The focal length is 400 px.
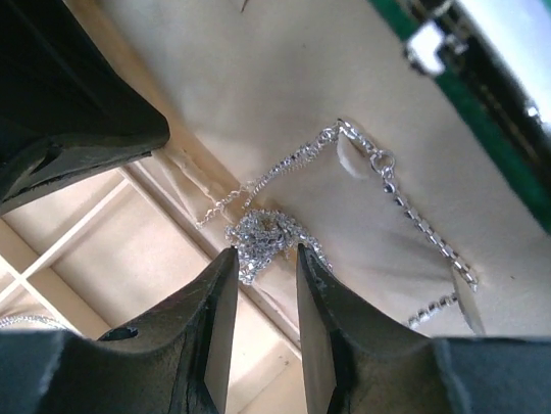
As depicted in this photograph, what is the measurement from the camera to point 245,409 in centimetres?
22.6

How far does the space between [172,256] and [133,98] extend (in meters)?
0.12

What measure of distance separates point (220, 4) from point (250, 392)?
203 mm

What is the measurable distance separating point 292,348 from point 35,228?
16.8 centimetres

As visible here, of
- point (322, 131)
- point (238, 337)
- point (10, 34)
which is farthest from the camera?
point (238, 337)

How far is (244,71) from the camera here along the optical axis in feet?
0.44

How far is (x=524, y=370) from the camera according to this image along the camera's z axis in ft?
0.11

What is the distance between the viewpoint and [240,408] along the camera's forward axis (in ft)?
0.76

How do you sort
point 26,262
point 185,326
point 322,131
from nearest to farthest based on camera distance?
point 185,326 → point 322,131 → point 26,262

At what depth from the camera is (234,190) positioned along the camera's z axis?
0.520 feet

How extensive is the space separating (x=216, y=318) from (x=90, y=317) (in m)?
0.18

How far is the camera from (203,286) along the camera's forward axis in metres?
0.10

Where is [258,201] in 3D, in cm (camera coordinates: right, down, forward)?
(-0.7, -0.2, 15.7)

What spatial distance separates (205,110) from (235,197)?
35mm

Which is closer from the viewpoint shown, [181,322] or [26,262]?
[181,322]

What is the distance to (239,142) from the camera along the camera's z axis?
150mm

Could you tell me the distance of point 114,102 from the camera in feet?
0.43

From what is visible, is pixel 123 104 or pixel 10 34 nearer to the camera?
pixel 10 34

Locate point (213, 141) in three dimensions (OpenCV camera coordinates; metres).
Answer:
(-0.024, -0.025, 0.155)

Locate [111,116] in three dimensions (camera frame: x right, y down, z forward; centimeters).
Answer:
(-5.1, -2.8, 12.4)

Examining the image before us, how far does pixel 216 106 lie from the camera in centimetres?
14.6

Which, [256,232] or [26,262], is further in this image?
[26,262]
